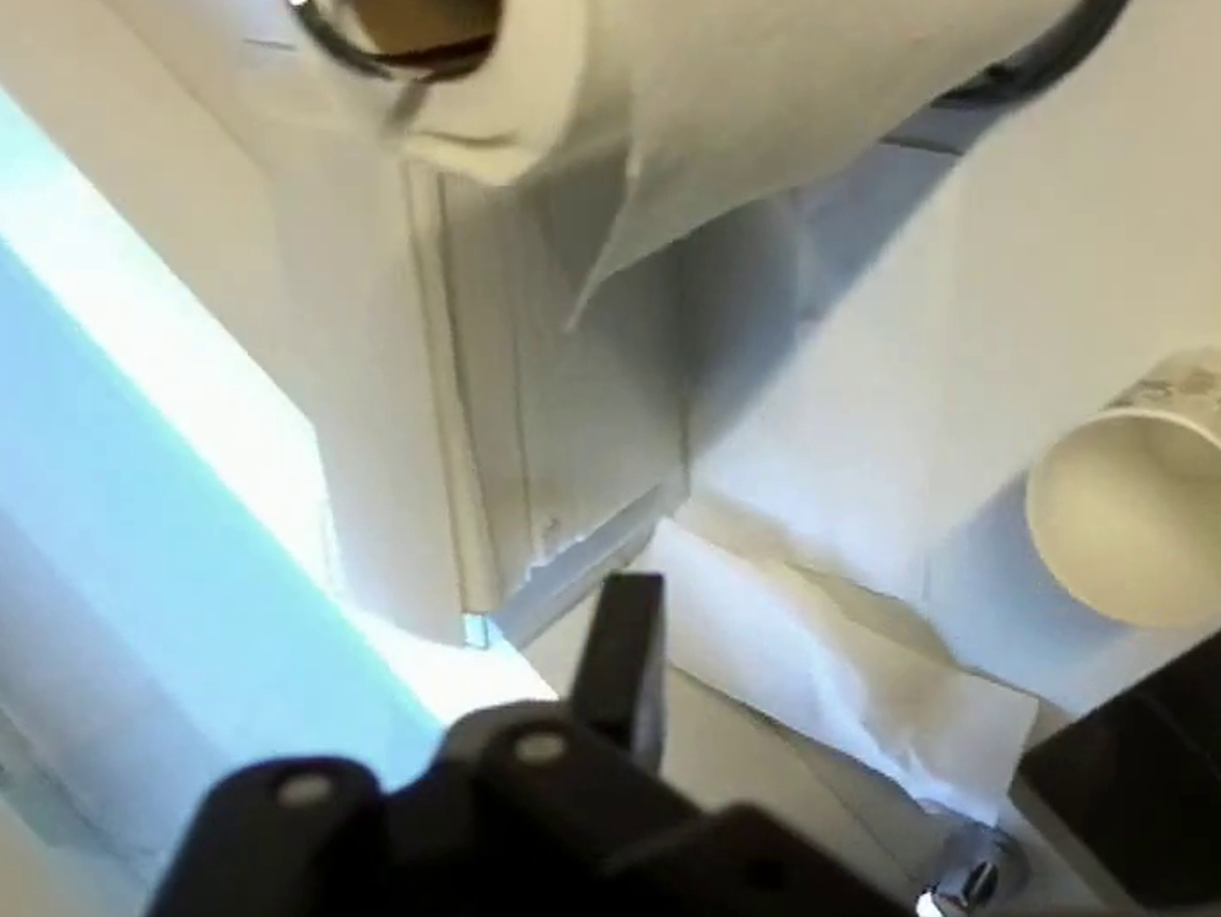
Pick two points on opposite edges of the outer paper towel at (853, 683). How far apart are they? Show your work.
Physical span ≈ 21.3 cm
Edges: (668, 584), (1014, 770)
Span in the image = sqrt((1014 - 668)^2 + (770 - 584)^2) = 393 px
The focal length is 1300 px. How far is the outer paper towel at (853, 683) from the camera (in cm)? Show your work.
Distance from the camera = focal length * physical span / span in the image = 1300 * 21.3 / 393 = 70.5 cm
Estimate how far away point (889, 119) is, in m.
0.388
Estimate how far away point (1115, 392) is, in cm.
58.4
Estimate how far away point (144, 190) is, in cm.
75.3
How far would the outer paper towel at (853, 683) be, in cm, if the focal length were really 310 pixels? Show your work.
Distance from the camera = focal length * physical span / span in the image = 310 * 21.3 / 393 = 16.8 cm
